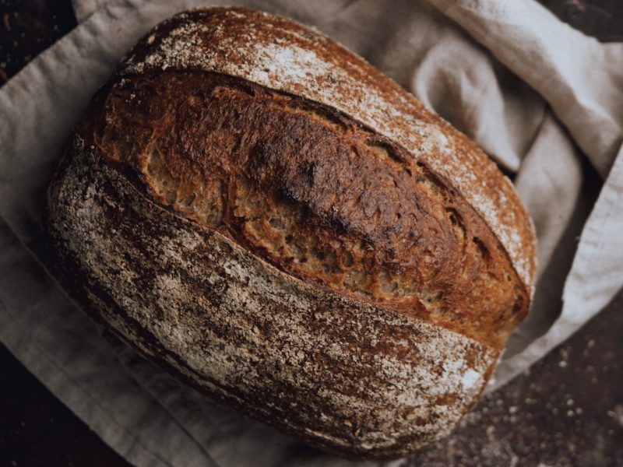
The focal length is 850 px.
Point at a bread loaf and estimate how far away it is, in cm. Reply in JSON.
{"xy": [291, 233], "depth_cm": 38.6}
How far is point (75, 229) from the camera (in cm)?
40.7
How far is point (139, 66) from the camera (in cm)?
40.5
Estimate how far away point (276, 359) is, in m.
0.403
